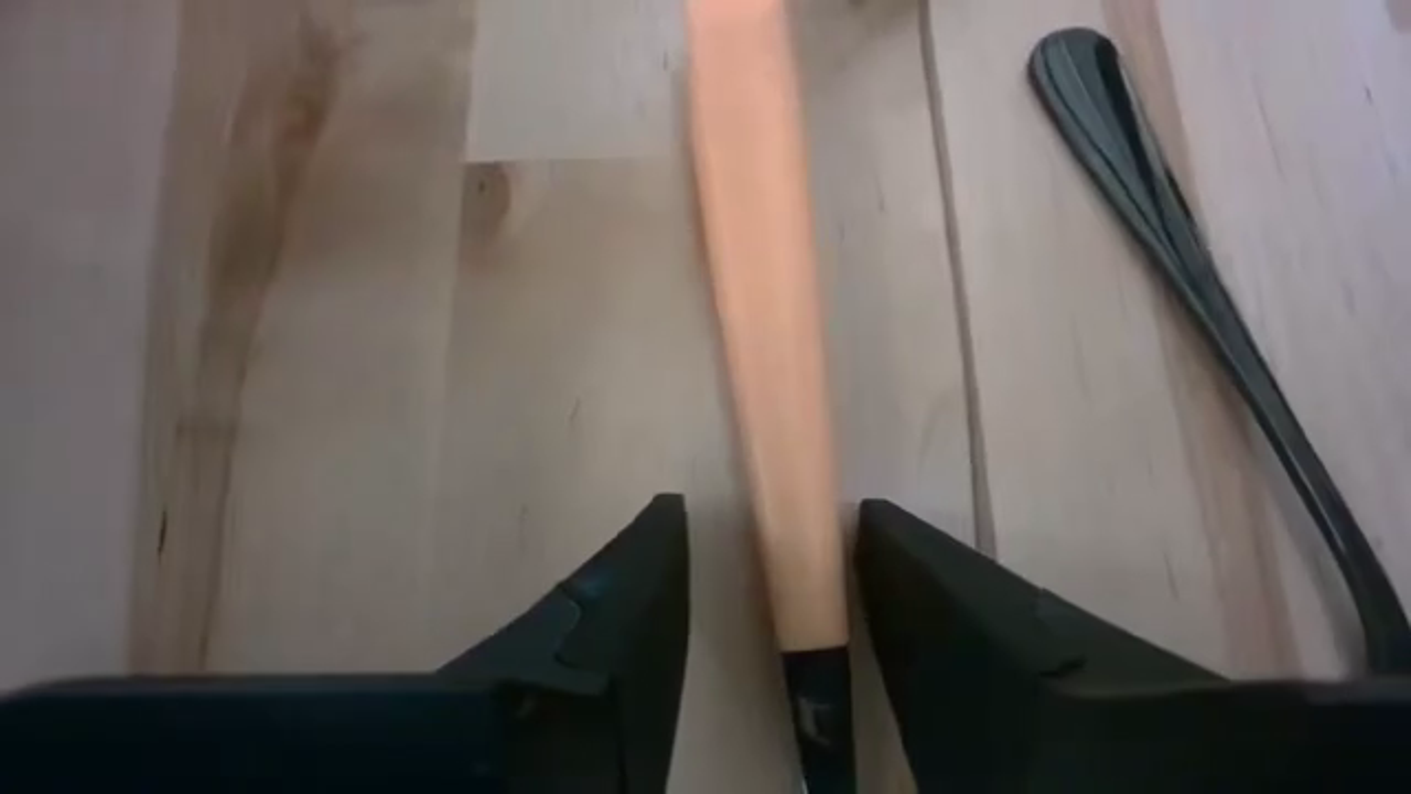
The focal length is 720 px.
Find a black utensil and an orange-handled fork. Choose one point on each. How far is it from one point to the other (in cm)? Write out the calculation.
Black utensil: at (1193, 263), depth ~ 11.9 cm
Orange-handled fork: at (759, 331), depth ~ 10.3 cm
Gap in the image plane ~ 7.5 cm
Depth gap = 11.9 - 10.3 = 1.6 cm
Distance = sqrt(gap in the image plane**2 + depth gap**2) = sqrt(7.5**2 + 1.6**2) = 7.7 cm
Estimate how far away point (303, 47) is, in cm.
13.4
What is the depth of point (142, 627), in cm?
10.7
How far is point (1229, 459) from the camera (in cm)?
11.2
